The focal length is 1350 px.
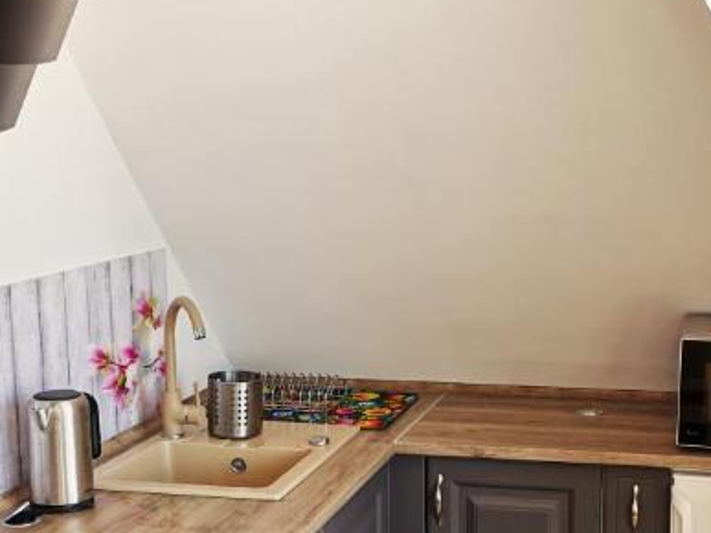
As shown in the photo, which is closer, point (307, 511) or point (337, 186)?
point (307, 511)

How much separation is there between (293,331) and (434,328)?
40 centimetres

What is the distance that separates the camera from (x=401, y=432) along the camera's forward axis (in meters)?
3.22

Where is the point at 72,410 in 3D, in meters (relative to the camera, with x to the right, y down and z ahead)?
(-0.55, 0.28, 2.67)

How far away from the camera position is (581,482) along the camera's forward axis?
3.05 metres

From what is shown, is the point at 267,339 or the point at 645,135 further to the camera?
the point at 267,339

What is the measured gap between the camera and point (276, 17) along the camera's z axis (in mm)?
2864

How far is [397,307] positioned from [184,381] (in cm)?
59

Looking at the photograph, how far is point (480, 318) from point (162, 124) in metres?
0.94

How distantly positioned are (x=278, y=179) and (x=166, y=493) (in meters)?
0.83

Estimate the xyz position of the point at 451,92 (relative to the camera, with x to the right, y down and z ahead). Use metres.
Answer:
(0.21, -0.38, 2.95)

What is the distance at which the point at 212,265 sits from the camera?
11.6ft

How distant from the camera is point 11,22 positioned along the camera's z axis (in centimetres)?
195

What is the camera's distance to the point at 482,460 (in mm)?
3106

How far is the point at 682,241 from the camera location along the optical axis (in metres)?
3.17

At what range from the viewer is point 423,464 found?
124 inches

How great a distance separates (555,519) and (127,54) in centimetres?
142

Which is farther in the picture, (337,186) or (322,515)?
(337,186)

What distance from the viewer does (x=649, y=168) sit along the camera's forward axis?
3.02 meters

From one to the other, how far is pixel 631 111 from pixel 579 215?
34 centimetres

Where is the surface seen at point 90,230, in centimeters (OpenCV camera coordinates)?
(-60, -8, 311)
